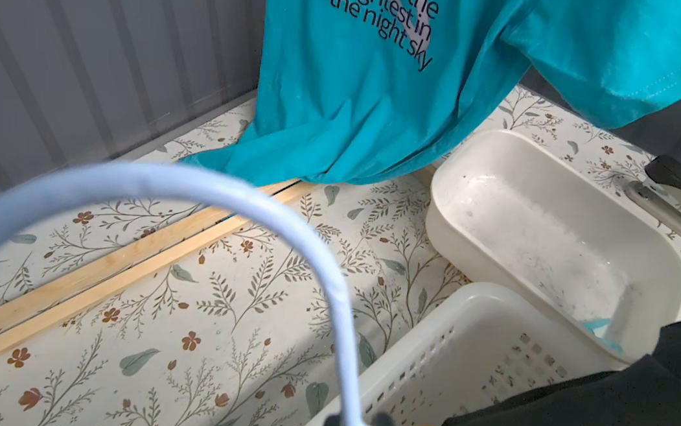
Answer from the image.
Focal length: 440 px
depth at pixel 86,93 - 50 centimeters
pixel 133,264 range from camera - 42 centimeters
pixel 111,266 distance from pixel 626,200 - 59 centimeters
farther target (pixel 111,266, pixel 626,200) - pixel 626,200
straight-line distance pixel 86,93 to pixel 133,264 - 21 centimeters
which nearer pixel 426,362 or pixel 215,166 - pixel 426,362
